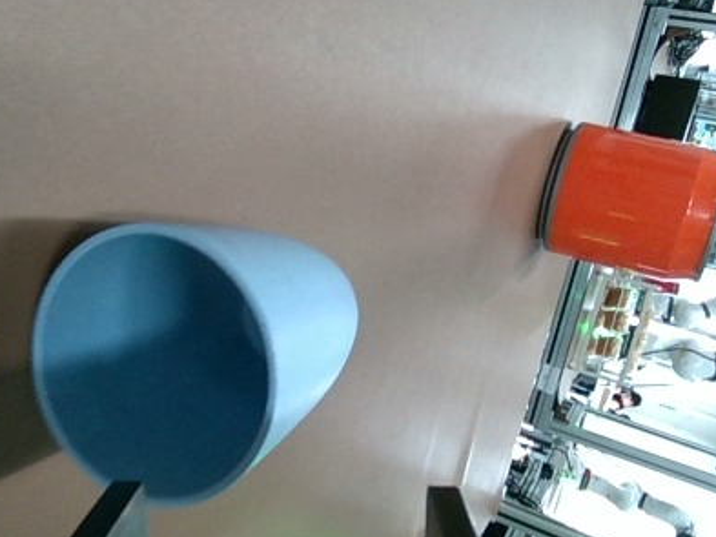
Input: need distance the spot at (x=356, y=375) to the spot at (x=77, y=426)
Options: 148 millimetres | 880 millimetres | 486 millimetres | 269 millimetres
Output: 269 millimetres
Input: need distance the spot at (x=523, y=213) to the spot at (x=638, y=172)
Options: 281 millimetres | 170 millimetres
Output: 170 millimetres
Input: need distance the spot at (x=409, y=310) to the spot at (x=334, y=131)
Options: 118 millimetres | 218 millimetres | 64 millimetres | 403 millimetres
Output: 218 millimetres
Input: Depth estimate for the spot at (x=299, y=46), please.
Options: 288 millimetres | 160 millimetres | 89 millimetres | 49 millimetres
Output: 288 millimetres
